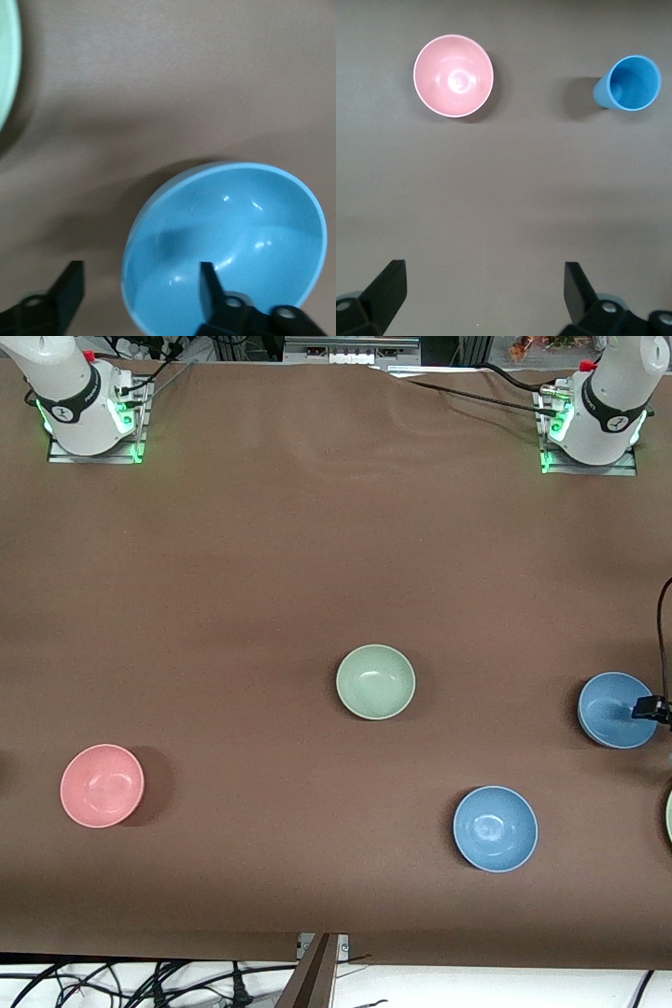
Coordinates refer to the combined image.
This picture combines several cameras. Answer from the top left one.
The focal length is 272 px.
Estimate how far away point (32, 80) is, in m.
0.175
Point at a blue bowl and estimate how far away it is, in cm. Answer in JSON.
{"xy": [240, 231], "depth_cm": 21.8}
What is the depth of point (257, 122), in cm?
20.9
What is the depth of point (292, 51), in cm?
19.9
